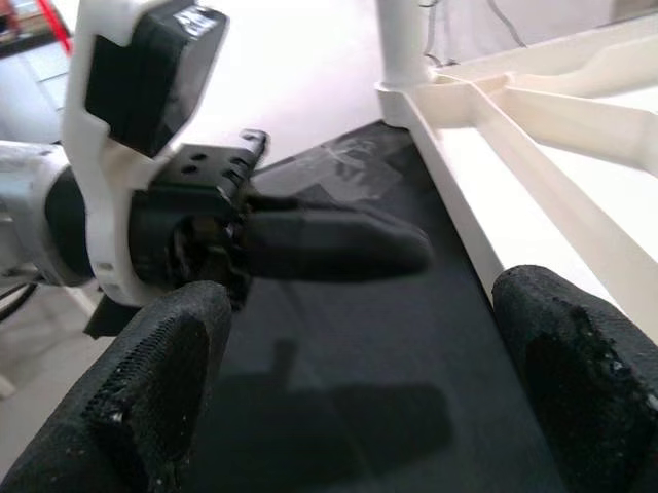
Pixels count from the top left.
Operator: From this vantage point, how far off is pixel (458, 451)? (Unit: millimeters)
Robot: 159
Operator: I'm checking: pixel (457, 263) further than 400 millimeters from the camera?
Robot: no
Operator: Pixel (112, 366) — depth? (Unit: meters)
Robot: 0.064
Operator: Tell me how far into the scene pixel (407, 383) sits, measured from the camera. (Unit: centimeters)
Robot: 18.6
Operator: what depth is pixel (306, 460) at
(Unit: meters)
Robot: 0.172
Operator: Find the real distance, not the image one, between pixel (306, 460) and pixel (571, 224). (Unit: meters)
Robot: 0.173
